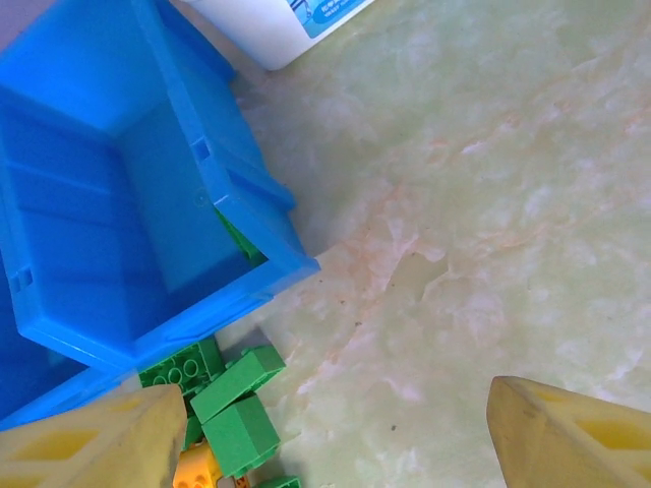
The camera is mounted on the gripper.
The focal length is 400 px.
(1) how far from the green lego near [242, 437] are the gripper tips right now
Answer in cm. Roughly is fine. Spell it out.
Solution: Twenty centimetres
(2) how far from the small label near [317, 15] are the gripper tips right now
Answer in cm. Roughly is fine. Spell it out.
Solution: Twenty-eight centimetres
